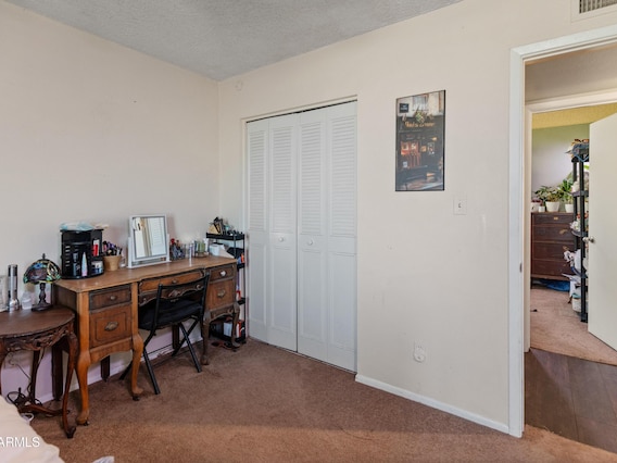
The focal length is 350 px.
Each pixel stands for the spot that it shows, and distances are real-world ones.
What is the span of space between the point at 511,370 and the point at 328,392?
3.77ft

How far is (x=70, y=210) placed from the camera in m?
2.47

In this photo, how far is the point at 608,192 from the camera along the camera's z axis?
10.4ft

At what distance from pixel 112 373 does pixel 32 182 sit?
1485mm

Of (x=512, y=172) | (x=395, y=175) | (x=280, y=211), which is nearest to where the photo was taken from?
(x=512, y=172)

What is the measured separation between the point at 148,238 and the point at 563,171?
597 centimetres

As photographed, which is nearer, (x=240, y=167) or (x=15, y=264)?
(x=15, y=264)

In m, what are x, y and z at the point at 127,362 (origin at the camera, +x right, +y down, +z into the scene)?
(-1.43, 1.04, 2.79)

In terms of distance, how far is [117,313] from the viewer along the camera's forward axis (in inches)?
87.0

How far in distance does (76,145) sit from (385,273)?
235 centimetres

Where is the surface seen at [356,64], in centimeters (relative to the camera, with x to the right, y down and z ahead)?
(35, -121, 254)

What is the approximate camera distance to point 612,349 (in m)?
3.13

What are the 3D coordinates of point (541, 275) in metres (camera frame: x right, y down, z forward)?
(3.59, 0.68, 5.38)

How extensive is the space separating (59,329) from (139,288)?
53 cm

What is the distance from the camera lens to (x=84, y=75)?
2.51 metres

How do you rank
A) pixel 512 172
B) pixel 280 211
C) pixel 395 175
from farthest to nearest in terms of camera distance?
pixel 280 211, pixel 395 175, pixel 512 172

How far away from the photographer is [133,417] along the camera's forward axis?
7.03ft

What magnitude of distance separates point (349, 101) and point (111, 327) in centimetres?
225

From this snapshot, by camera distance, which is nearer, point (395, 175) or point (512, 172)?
point (512, 172)

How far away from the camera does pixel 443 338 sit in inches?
87.4

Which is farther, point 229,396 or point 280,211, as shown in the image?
point 280,211

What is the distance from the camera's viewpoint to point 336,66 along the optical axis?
2.65 meters

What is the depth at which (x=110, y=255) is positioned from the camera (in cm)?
256
